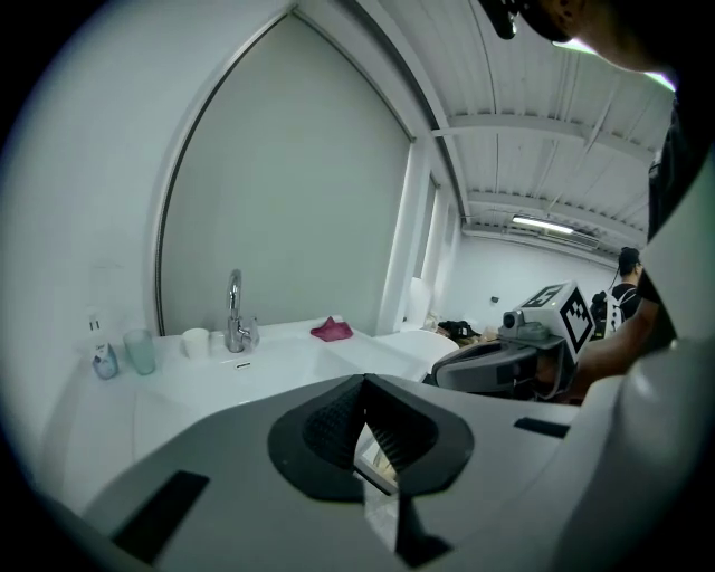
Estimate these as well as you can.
- Tell which is farther away: the spot at pixel (240,341) or the spot at pixel (458,259).
= spot at pixel (458,259)
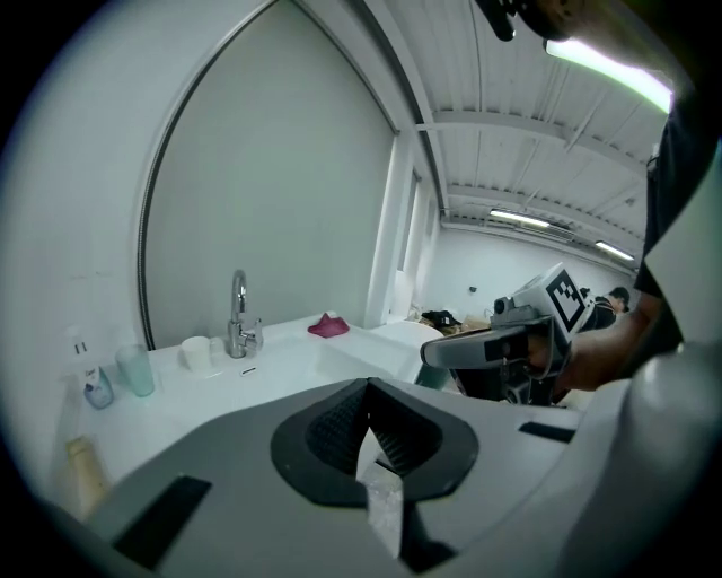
- Tell which is farther away: the spot at pixel (328,146) or the spot at pixel (474,271).
= spot at pixel (474,271)
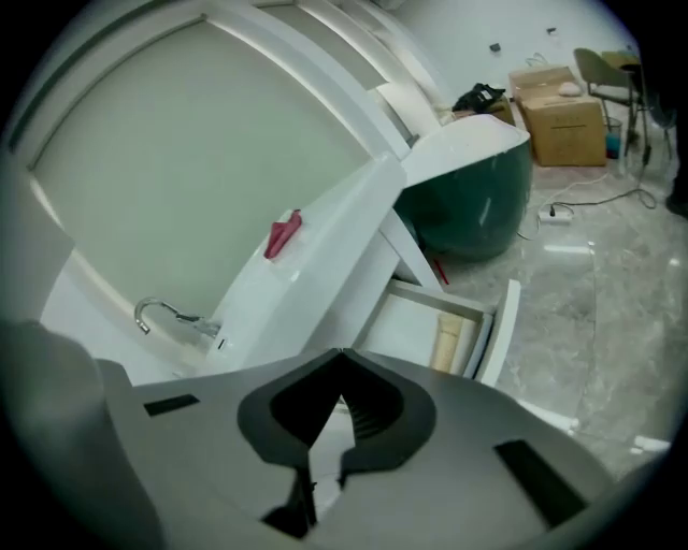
- Tell which is farther away: the spot at pixel (225,251) or the spot at pixel (299,126).
= spot at pixel (299,126)
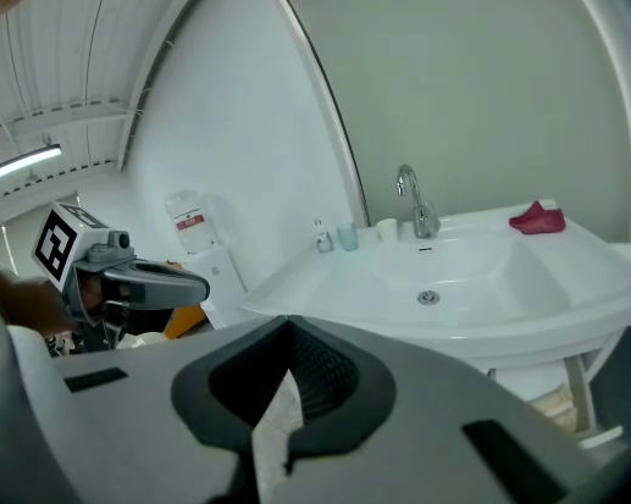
- Tell which is farther away: the spot at pixel (284,180) or the spot at pixel (421,243).
= spot at pixel (284,180)
